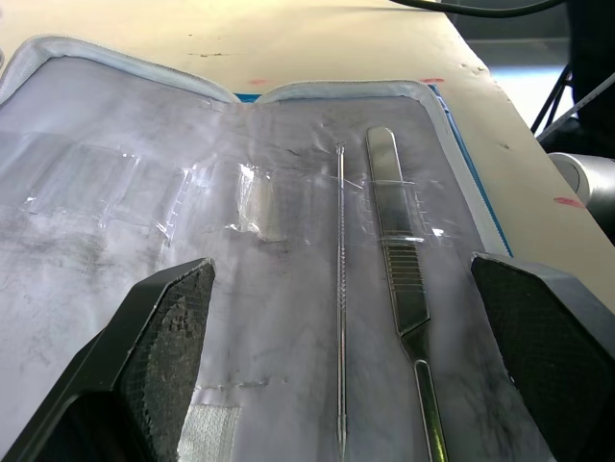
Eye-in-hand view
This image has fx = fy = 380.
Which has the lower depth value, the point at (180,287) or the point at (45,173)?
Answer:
It looks like the point at (180,287) is nearer.
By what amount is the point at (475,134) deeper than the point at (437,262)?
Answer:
Looks like 6 cm.
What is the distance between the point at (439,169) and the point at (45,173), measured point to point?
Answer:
My estimate is 13 cm.
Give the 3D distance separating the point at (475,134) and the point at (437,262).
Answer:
~8 cm
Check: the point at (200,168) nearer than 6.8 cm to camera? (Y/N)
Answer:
N
